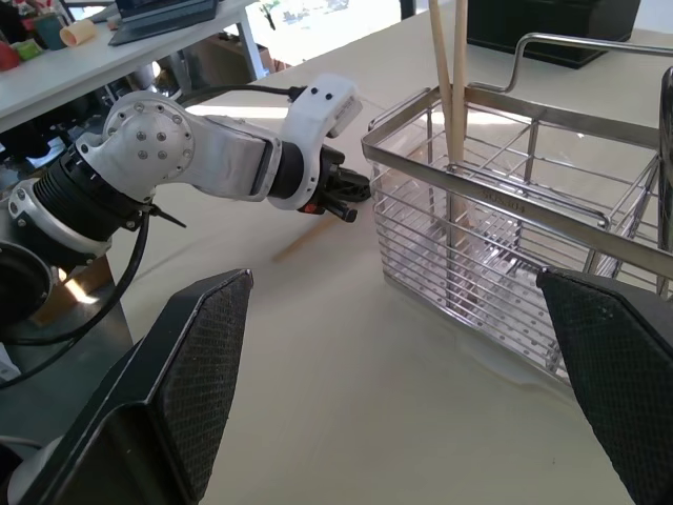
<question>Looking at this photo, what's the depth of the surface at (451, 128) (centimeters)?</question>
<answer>27.9 cm</answer>
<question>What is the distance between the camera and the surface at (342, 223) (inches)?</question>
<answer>16.4 in</answer>
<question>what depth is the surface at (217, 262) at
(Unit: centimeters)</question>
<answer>40.8 cm</answer>
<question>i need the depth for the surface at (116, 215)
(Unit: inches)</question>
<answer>11.2 in</answer>
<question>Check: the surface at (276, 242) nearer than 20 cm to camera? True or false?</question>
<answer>False</answer>
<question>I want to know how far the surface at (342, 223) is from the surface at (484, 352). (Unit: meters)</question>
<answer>0.187 m</answer>
